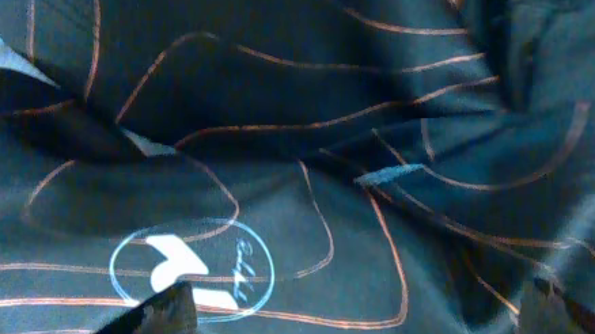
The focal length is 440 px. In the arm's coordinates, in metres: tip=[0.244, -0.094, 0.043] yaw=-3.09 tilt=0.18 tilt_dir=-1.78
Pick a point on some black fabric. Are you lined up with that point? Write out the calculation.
Black fabric: pixel (393, 167)
Spot straight below the gripper: (347, 220)
Error right in the image ~ 0.014 m
Error up in the image ~ 0.019 m
Image right, in the arm's axes = (cos(yaw), sin(yaw)) = (cos(-3.09), sin(-3.09)) = (-0.999, -0.052)
Image up, in the arm's axes = (-sin(yaw), cos(yaw)) = (0.052, -0.999)
Move = error right * image right + error up * image up = 0.014 * (-0.999, -0.052) + 0.019 * (0.052, -0.999) = (-0.013, -0.020) m
Target = tip + move = (0.244, -0.094) + (-0.013, -0.020) = (0.231, -0.114) m
Distance to move = sqrt((-0.013)**2 + (-0.020)**2) = 0.024 m
Lined up (within 0.02 m)? 0.024 >= 0.02, so no
